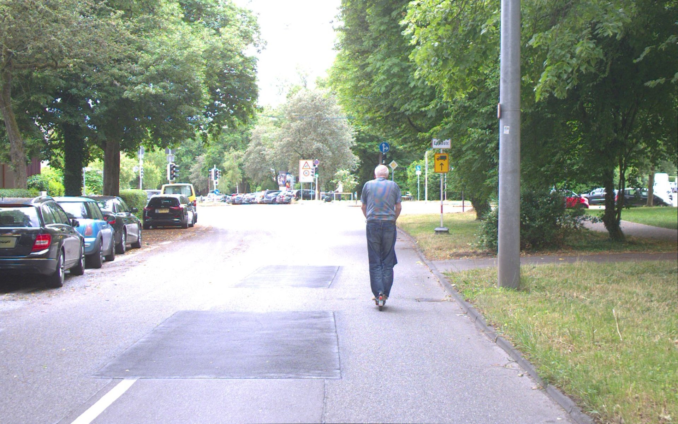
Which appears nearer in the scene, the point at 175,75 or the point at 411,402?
the point at 411,402

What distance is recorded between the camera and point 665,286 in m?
18.4

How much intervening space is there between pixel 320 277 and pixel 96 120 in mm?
18504

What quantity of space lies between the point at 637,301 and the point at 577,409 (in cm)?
707

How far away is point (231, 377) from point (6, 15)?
20458 millimetres

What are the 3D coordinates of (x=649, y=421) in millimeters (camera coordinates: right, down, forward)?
(1929, 1309, 7470)

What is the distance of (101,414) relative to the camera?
835cm

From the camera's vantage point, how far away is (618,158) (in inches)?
1143

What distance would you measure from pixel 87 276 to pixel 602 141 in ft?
40.2

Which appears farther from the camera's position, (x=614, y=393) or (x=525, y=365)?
(x=525, y=365)

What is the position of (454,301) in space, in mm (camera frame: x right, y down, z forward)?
(1703, 1349, 17529)

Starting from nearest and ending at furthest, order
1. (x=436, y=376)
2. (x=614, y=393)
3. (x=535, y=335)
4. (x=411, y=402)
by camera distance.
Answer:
1. (x=614, y=393)
2. (x=411, y=402)
3. (x=436, y=376)
4. (x=535, y=335)

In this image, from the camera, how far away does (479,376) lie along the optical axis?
10.2 metres

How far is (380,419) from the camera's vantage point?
8230mm

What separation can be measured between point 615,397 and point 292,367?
10.6 ft

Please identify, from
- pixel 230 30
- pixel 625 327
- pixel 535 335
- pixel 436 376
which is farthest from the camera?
pixel 230 30

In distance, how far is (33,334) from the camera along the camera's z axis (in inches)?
517

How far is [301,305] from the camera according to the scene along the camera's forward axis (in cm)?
1643

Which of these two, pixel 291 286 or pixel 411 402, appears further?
pixel 291 286

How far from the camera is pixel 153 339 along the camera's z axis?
1261 centimetres

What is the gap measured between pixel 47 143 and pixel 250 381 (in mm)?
28380

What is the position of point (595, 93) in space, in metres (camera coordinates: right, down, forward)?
(5.73, -2.52, 26.84)

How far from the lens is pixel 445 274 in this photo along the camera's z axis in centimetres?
2311
